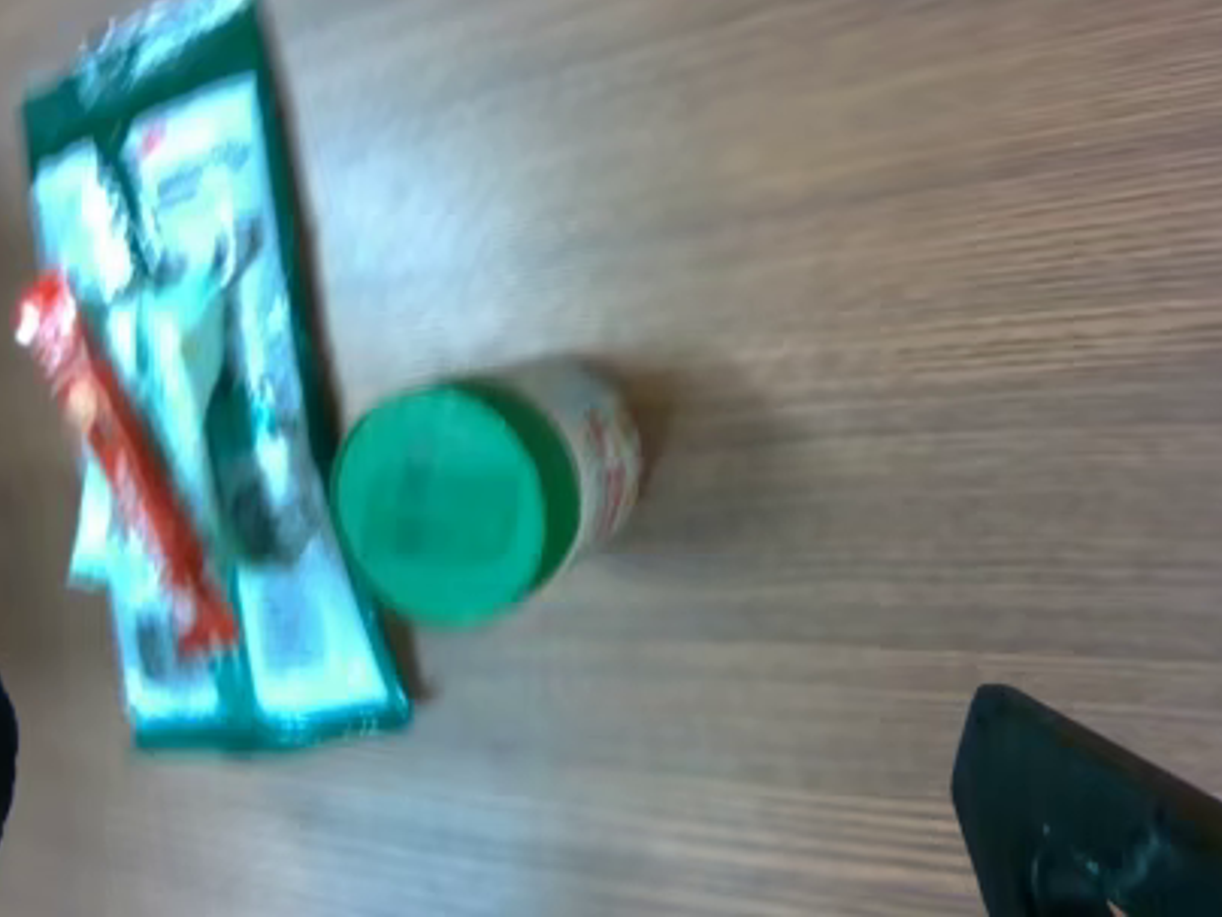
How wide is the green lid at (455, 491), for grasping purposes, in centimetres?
6.8 cm
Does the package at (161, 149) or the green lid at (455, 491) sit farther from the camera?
the package
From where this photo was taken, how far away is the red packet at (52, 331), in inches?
14.2 in
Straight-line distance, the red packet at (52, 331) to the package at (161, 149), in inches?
3.2 in
